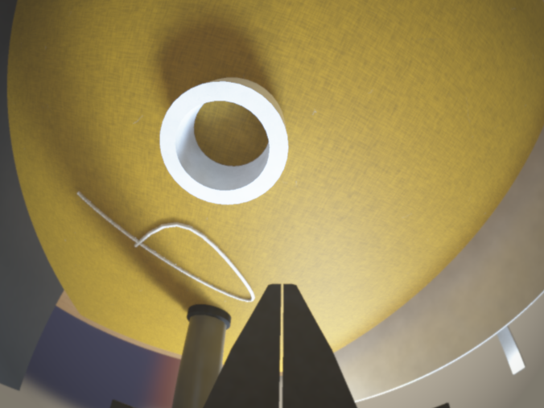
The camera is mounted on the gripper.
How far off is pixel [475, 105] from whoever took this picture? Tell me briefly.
Depth: 17.4 centimeters.

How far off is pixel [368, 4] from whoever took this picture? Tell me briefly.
Depth: 13.4 centimeters.

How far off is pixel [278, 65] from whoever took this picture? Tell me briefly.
Depth: 17.3 centimeters.

